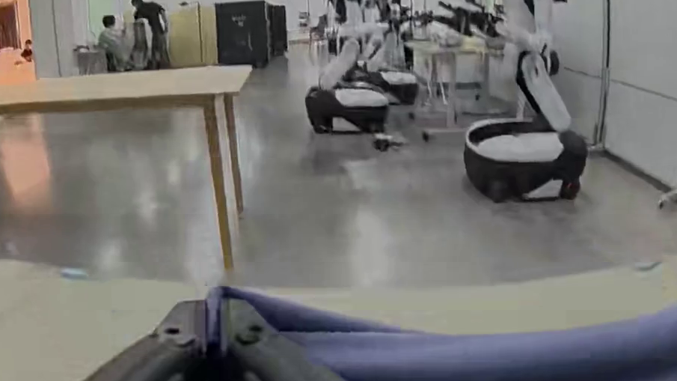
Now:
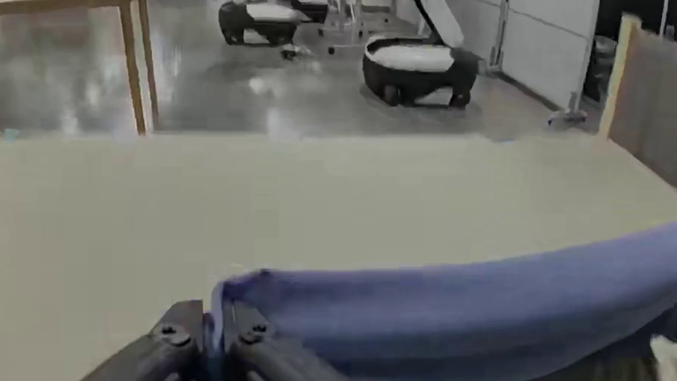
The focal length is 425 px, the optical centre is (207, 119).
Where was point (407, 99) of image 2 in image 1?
[515, 194]
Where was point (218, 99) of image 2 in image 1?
[307, 196]
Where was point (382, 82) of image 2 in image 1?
[487, 176]
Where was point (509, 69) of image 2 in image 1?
[613, 145]
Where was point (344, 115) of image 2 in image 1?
[446, 215]
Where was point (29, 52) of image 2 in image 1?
[109, 131]
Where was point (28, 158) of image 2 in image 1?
[86, 314]
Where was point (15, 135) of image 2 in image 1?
[73, 276]
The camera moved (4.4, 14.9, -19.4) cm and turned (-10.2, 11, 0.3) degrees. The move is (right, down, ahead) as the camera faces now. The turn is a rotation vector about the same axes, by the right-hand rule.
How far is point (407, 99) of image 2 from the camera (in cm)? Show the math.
Match in image 1: (515, 194)
Lens distortion: too large to triangulate
Estimated depth ≈ 236.6 cm
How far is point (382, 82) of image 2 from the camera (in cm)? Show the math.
Match in image 1: (487, 176)
Lens distortion: too large to triangulate
Estimated depth ≈ 240.6 cm
